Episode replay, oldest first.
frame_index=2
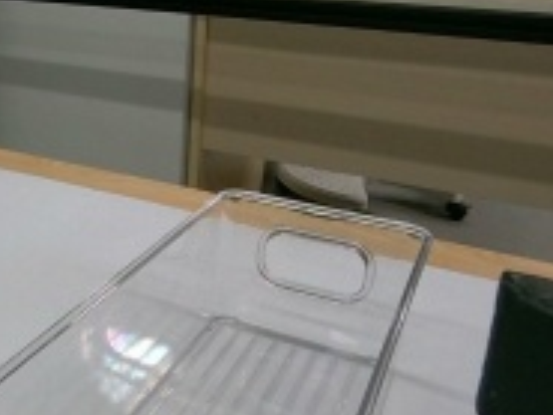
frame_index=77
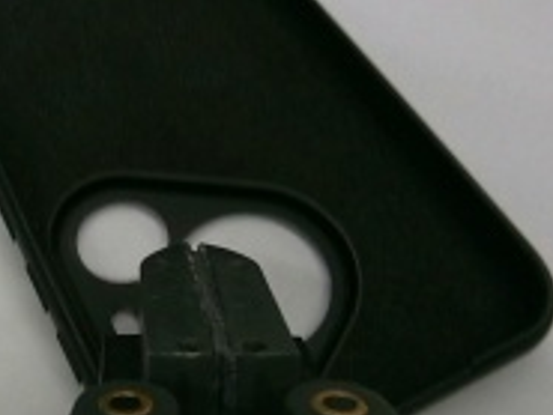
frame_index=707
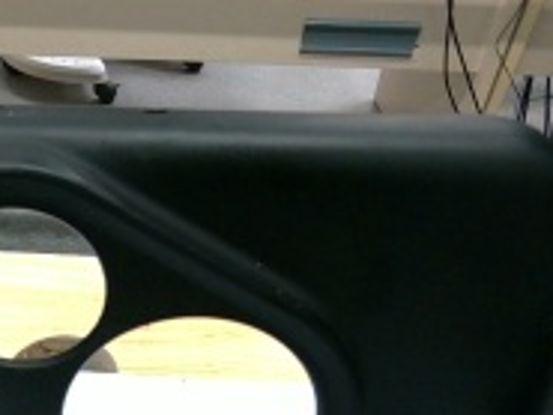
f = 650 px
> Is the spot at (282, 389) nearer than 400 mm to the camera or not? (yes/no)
yes
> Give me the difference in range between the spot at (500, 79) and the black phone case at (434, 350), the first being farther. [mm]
1300 mm
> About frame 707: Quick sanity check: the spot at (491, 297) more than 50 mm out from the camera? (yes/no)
yes
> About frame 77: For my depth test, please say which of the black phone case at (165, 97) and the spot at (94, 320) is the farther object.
the black phone case at (165, 97)
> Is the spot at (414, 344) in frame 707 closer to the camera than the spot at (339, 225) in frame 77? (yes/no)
yes
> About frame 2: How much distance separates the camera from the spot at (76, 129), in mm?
1707 mm
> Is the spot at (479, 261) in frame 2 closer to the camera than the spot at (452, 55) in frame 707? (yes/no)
yes
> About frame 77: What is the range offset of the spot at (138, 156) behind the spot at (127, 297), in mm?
22 mm
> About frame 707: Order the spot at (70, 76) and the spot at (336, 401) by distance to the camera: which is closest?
the spot at (336, 401)
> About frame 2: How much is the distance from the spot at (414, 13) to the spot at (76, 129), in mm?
964 mm
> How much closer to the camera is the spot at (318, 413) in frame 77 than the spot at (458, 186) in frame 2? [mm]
1435 mm
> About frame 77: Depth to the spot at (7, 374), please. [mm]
104 mm
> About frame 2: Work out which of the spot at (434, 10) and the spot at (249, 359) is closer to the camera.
the spot at (249, 359)
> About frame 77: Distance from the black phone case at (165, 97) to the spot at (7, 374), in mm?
67 mm
